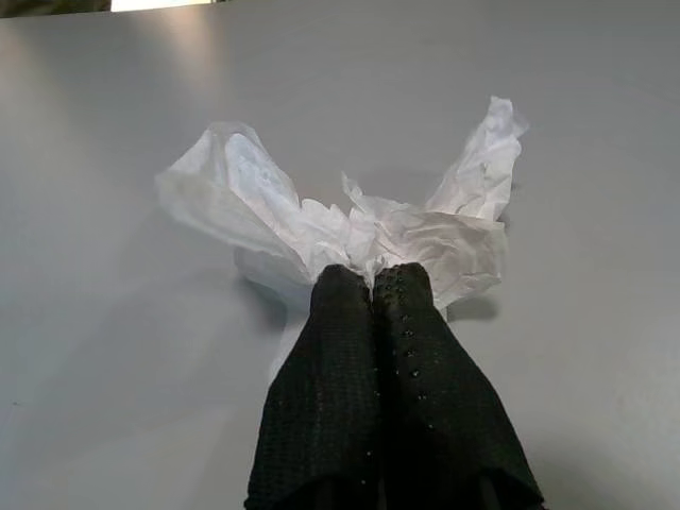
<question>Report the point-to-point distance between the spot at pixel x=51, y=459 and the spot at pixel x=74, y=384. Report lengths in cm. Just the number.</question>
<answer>1.8</answer>
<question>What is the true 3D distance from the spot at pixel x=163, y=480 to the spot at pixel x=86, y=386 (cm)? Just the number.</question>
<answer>3.5</answer>
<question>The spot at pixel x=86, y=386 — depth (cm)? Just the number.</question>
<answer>10.4</answer>
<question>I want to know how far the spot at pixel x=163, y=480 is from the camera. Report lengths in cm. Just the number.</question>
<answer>8.4</answer>
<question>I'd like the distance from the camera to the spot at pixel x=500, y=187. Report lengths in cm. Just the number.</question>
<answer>12.2</answer>
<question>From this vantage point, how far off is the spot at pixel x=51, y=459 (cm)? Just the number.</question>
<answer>9.1</answer>
